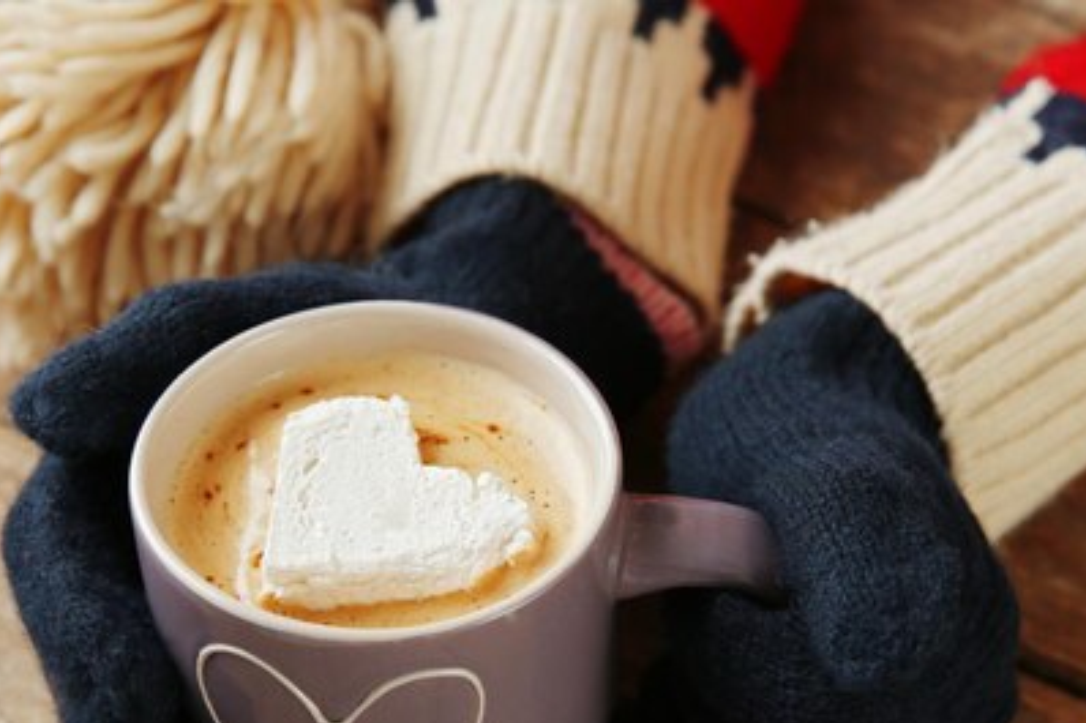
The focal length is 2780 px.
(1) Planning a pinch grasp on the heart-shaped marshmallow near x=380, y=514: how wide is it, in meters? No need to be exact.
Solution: 0.04 m
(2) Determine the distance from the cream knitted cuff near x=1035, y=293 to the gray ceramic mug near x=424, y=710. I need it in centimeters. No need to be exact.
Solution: 17 cm
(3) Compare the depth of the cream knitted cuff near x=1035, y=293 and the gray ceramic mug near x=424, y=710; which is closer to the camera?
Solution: The gray ceramic mug
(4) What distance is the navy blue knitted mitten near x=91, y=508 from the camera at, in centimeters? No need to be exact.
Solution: 50 cm
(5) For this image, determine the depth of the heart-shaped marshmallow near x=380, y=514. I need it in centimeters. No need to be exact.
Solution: 46 cm
